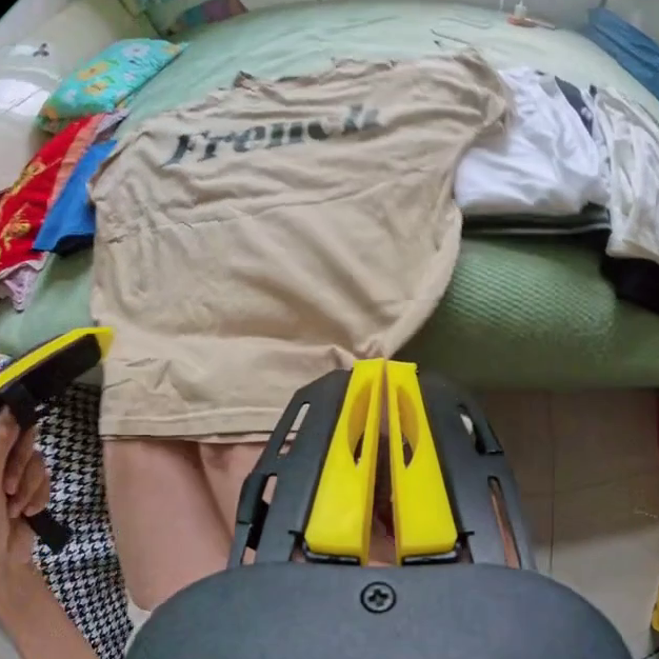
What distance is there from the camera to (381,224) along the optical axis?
30.9cm

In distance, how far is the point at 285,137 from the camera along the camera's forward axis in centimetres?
40.9

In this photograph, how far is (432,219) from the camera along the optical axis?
300mm

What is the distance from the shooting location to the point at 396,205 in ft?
1.01

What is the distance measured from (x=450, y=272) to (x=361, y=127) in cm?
25.6

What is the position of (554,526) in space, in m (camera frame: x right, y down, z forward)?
(0.584, 0.518, 0.504)

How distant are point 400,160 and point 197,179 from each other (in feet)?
0.99

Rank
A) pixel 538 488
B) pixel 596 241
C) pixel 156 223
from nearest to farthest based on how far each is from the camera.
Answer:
pixel 596 241 → pixel 156 223 → pixel 538 488

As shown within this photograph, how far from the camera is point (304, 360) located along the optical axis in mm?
292

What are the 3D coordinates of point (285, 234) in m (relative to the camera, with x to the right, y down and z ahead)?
(-0.053, -0.112, 0.343)

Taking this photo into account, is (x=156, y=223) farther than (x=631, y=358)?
Yes

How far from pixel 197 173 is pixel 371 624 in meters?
0.53

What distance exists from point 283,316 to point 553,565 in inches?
36.28

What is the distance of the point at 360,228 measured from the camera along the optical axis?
0.32 meters

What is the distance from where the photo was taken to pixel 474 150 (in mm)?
289

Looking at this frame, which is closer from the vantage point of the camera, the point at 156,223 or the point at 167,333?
the point at 167,333

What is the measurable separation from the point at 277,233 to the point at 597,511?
39.93 inches

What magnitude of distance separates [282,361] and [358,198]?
20.8 cm

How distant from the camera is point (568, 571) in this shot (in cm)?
44.0

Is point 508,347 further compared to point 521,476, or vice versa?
point 521,476

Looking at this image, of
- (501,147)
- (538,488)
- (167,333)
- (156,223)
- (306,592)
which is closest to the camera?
(306,592)

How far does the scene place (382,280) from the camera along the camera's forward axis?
0.965 ft

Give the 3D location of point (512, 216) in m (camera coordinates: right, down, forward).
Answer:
(0.191, -0.132, 0.270)
